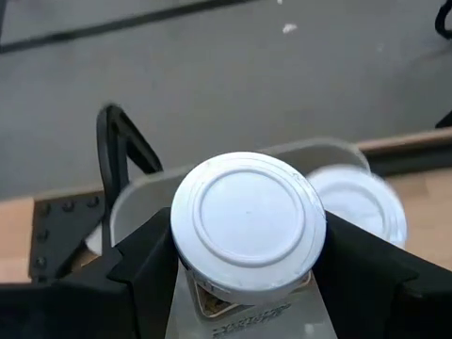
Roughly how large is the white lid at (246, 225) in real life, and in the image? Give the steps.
True span ≈ 4.4 cm
Edges: (182, 181), (309, 269)
Span in pixels = sqrt((309 - 182)^2 + (269 - 181)^2) = 155 px
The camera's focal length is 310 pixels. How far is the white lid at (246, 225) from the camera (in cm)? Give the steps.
Distance = focal length * true span / span in pixels = 310 * 4.4 / 155 = 8.8 cm
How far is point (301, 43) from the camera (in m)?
1.267
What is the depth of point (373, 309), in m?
0.066
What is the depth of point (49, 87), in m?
1.397
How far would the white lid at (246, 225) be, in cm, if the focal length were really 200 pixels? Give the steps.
Distance = focal length * true span / span in pixels = 200 * 4.4 / 155 = 5.7 cm
